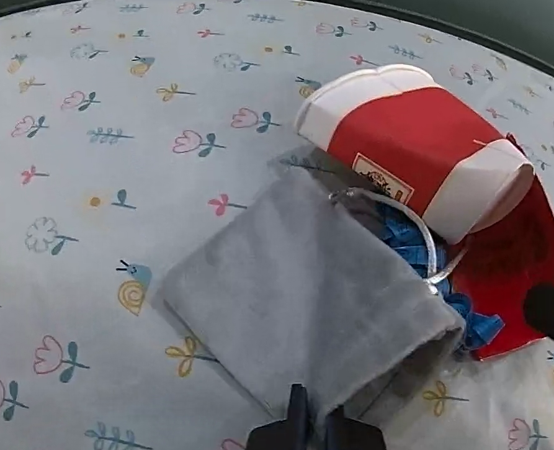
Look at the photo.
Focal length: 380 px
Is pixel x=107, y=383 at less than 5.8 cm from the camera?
no
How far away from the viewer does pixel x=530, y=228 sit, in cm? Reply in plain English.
The depth at pixel x=530, y=228 is 13.7 cm.
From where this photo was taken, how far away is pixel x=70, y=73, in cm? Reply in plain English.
Judging by eye, pixel x=70, y=73 is 19.4 cm from the camera.
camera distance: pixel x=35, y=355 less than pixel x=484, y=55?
yes
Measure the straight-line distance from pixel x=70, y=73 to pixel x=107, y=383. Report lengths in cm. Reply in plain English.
The 3D distance between pixel x=70, y=73 and pixel x=107, y=383 comes to 17.8 cm.
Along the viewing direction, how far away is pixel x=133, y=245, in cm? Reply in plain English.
The range from the camera to pixel x=133, y=245 is 14.4 cm.
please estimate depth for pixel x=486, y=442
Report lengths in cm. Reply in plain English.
From the viewpoint of this photo, pixel x=486, y=442 is 11.9 cm away.
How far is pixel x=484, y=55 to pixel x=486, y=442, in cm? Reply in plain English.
In the real scene, pixel x=484, y=55 and pixel x=486, y=442 are separated by 29.3 cm, point to point.
